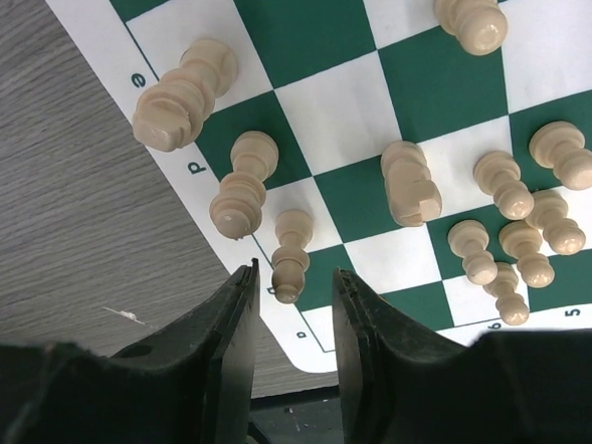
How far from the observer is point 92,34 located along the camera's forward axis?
0.133 m

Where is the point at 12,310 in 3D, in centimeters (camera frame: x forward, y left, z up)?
(22.9, 16.4, -5.1)

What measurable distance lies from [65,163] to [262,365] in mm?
156

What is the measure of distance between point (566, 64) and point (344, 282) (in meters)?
0.101

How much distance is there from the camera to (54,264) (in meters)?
0.202

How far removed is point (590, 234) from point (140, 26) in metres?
0.191

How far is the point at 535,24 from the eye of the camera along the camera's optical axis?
0.390 ft

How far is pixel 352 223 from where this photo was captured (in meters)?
0.170

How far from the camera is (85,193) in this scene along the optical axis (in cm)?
17.4

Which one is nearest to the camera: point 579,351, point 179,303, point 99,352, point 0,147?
point 579,351

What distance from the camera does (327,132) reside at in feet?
0.479

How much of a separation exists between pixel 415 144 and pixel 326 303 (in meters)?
0.095

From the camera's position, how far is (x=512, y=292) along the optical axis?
164 millimetres

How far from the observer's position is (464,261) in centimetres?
15.4

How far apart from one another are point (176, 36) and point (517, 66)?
112 mm

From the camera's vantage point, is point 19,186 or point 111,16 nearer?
point 111,16

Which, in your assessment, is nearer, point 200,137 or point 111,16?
point 111,16

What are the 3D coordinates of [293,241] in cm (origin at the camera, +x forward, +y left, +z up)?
(15.9, 0.1, -0.8)

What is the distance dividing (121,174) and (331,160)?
0.287ft

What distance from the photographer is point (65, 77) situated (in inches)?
5.64

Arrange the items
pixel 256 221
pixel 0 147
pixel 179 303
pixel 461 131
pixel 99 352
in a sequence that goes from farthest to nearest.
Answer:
pixel 99 352, pixel 179 303, pixel 0 147, pixel 461 131, pixel 256 221

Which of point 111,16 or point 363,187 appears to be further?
point 363,187

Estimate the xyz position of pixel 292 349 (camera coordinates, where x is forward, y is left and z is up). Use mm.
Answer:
(228, 2, -74)
